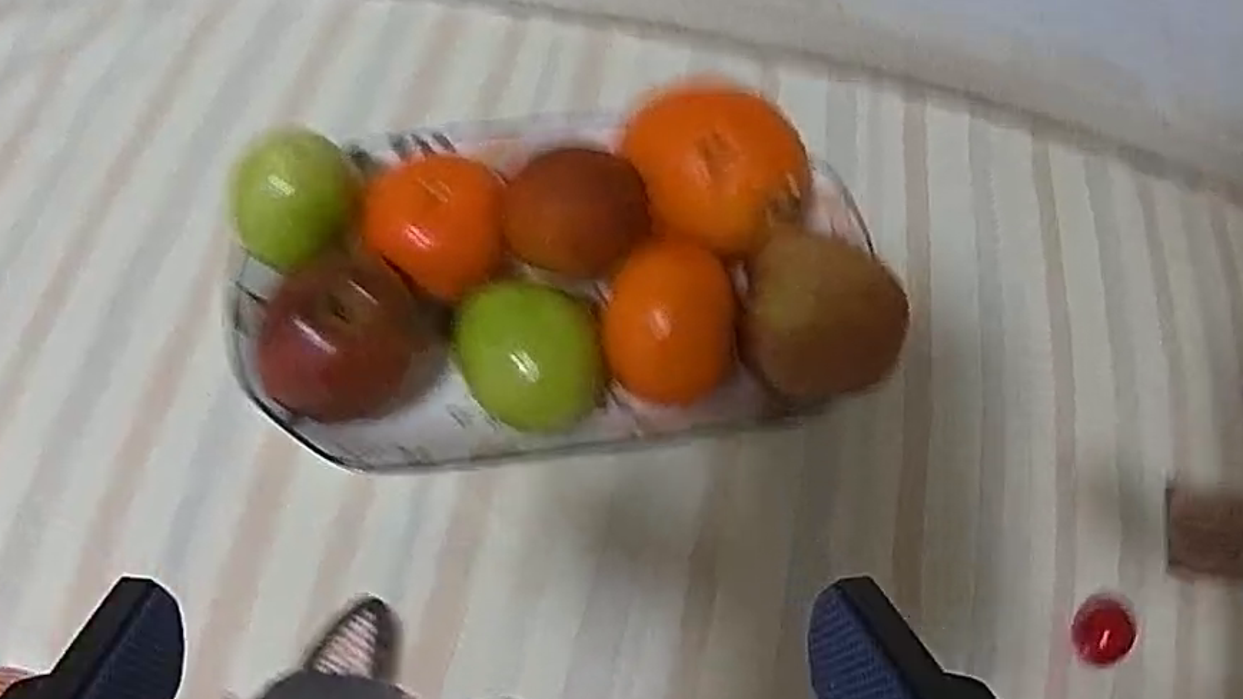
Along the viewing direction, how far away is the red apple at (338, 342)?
0.305 m
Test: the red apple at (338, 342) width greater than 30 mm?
yes
